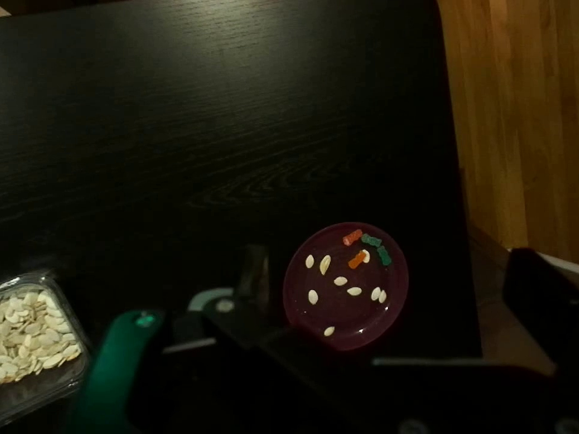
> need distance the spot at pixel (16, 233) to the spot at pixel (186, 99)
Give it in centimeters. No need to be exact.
25
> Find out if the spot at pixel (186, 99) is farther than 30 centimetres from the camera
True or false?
true
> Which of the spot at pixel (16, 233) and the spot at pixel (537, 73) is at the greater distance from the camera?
spot at pixel (537, 73)
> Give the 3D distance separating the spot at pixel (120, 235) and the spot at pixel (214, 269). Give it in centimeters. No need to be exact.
12
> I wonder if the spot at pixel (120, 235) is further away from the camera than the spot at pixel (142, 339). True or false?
true
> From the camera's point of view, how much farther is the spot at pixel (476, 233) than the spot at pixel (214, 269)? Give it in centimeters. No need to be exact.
95
